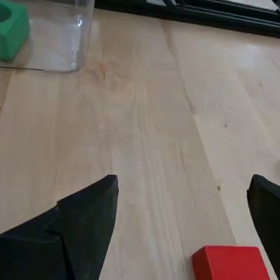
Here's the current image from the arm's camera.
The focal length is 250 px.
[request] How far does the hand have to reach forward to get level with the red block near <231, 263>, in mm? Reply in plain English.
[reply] Approx. 38 millimeters.
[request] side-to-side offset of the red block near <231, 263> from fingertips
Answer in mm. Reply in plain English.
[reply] About 37 millimeters right, I think.
